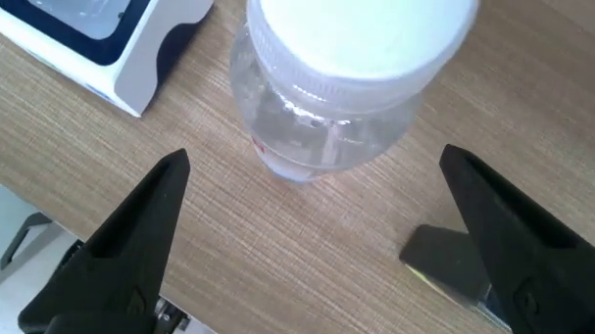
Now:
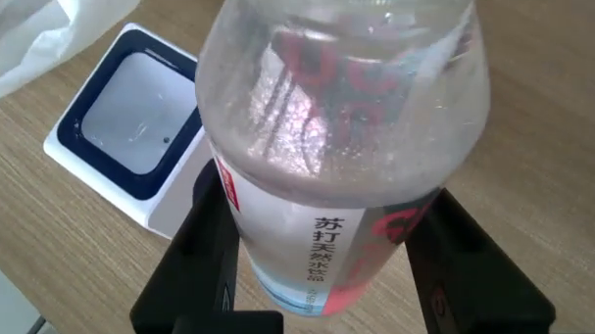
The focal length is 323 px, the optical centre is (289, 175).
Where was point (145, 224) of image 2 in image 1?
[111, 94]
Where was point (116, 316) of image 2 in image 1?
[95, 193]
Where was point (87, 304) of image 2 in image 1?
[63, 183]
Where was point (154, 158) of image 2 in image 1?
[111, 25]
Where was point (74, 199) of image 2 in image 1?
[29, 84]
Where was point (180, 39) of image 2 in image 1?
out of view
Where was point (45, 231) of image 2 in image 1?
[3, 117]
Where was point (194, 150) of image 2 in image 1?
[152, 14]
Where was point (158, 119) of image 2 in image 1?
out of view
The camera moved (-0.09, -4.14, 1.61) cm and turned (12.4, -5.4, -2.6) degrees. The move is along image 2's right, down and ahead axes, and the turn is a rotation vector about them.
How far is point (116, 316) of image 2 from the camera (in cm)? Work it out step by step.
Match in image 1: (95, 193)
Lens distortion: small
Without the rotation = (95, 193) rotated by (-12.4, 5.4, 2.6) degrees = (127, 254)
Parallax in y = 254 - 316 = -62 px
Pixels from centre = 254 - 175 = 79 px
Depth = (focal length × move down - pixels from centre × move ahead) / parallax = (323 × (-4.14) - 79 × 1.61) / (-62) = (-1337.22 - 127.19) / (-62) = -1464.41 / (-62) = 23.6 cm
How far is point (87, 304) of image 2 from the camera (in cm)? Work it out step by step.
Match in image 1: (63, 183)
Lens distortion: small
Without the rotation = (63, 183) rotated by (-12.4, 5.4, 2.6) degrees = (99, 242)
Parallax in y = 242 - 304 = -62 px
Pixels from centre = 242 - 175 = 67 px
Depth = (focal length × move down - pixels from centre × move ahead) / parallax = (323 × (-4.14) - 67 × 1.61) / (-62) = (-1337.22 - 107.87) / (-62) = -1445.09 / (-62) = 23.3 cm
